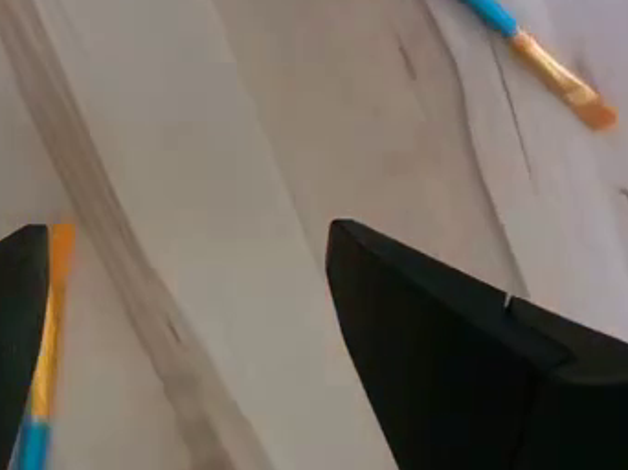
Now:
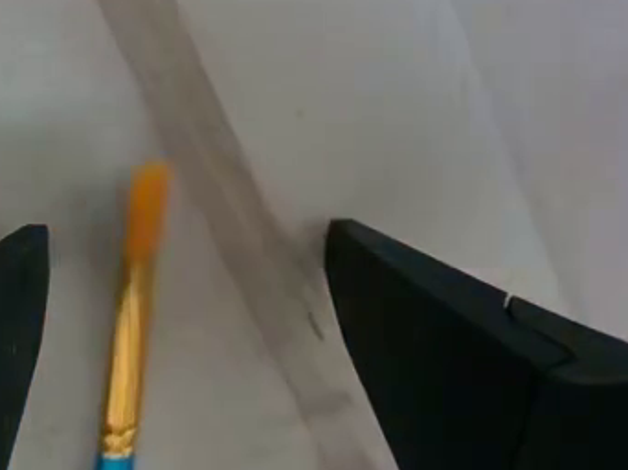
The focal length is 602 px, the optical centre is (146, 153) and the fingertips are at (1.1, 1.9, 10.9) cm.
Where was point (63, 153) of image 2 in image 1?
[4, 212]
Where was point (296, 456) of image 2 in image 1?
[162, 425]
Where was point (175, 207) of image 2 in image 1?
[80, 252]
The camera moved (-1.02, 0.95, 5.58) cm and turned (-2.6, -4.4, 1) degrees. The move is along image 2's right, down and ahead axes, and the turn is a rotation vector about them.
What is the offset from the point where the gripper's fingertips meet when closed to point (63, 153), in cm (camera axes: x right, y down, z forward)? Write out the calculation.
Same point in image 1: (4, 212)
Lens distortion: small
With the camera's turn undone = (4, 212) rotated by (2.6, 4.4, -1) degrees = (53, 186)
Shift in y = 186 − 153 = 33 px
Pixels from centre = 186 − 153 = 33 px
Depth = (focal length × move down − pixels from centre × move ahead) / shift = (602 × 0.95 − 33 × 5.58) / 33 = (571.9 − 184.14) / 33 = 387.76 / 33 = 11.8 cm
Right of the camera = (x − centre x) × depth / focal length = (63 − 146) × 11.8 / 602 = -1.6 cm
Down from the camera = (y − centre y) × depth / focal length = (153 − 153) × 11.8 / 602 = 0.0 cm
From the fingertips = (right, down, depth) − fingertips = (-1.6, 0.0, 11.8) − (1.1, 1.9, 10.9) = (-2.7, -1.9, 0.9) cm
If I closed now, would that point be between the fingertips? maybe
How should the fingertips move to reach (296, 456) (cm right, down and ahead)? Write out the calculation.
Same point in image 1: (162, 425)
Lens distortion: small
With the camera's turn undone = (162, 425) rotated by (2.6, 4.4, -1) degrees = (212, 393)
Shift in x = 212 − 296 = -84 px
Pixels from centre = 212 − 146 = 66 px
Depth = (focal length × move right − pixels from centre × move ahead) / shift = (602 × (-1.02) − 66 × 5.58) / (-84) = (-614.04 − 368.28) / (-84) = -982.32 / (-84) = 11.7 cm
Right of the camera = (x − centre x) × depth / focal length = (296 − 146) × 11.7 / 602 = 2.9 cm
Down from the camera = (y − centre y) × depth / focal length = (456 − 153) × 11.7 / 602 = 5.9 cm
From the fingertips = (right, down, depth) − fingertips = (2.9, 5.9, 11.7) − (1.1, 1.9, 10.9) = (1.8, 4.0, 0.8) cm
If I closed now, would that point be between the fingertips? no
